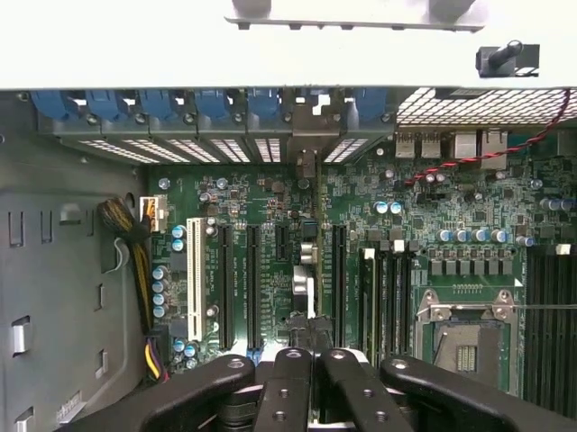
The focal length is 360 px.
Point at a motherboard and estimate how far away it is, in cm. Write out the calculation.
Pixel: (417, 269)
Endpoints: (151, 247), (536, 275)
Span in pixels = √((536 - 151)² + (275 - 247)²) = 386 px
True span ≈ 28.2 cm
Distance = focal length × true span / span in pixels = 360 × 28.2 / 386 = 26.3 cm
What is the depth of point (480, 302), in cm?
25.9
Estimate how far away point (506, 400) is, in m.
0.084
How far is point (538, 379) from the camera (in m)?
0.260
